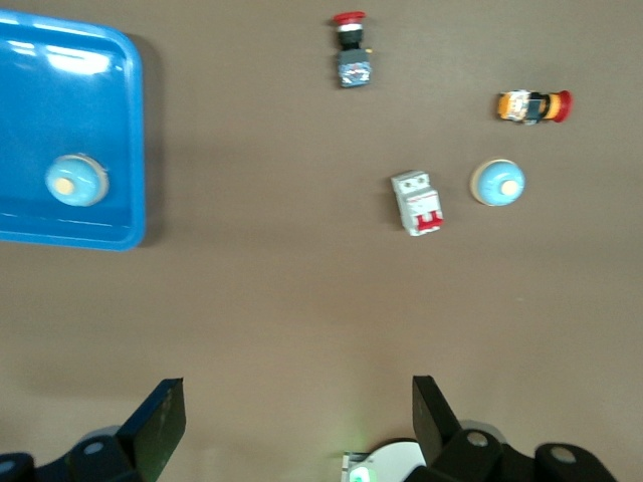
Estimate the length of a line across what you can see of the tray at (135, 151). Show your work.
Physical span ≈ 26.6 cm
Edges: (72, 21), (72, 246)
Apparent span = 246 − 21 = 225 px
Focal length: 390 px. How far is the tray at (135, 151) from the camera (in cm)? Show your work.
Depth = focal length × physical span ÷ apparent span = 390 × 26.6 ÷ 225 = 46.1 cm
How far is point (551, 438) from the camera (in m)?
0.700
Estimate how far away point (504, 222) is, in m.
0.552
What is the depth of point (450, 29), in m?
0.463
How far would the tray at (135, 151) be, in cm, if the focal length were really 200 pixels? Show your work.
Depth = focal length × physical span ÷ apparent span = 200 × 26.6 ÷ 225 = 23.6 cm
